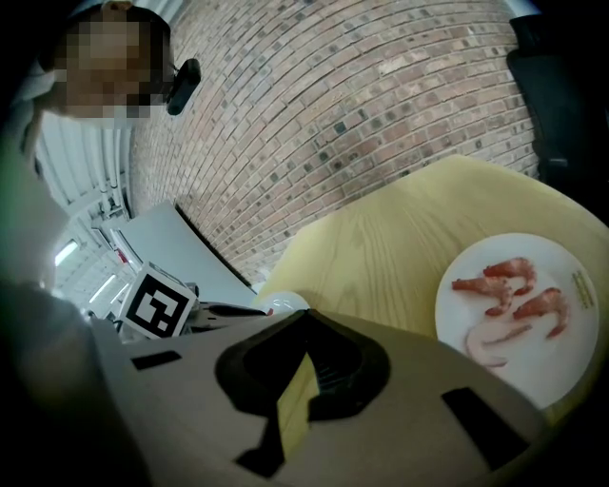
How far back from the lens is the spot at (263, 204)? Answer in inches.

31.9 inches

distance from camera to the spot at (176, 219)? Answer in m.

1.009 meters

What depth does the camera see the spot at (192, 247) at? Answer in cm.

106.1 centimeters

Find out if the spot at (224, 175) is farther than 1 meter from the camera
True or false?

False

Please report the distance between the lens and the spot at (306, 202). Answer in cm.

72.5 centimeters

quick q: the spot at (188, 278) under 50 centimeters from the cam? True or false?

False

